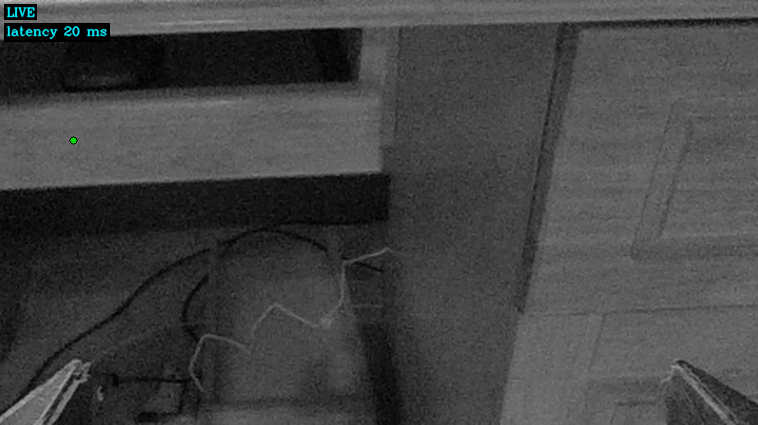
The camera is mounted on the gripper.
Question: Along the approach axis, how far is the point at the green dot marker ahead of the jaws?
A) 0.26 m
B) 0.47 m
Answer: A

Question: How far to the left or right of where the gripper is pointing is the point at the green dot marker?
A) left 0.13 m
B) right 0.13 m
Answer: A

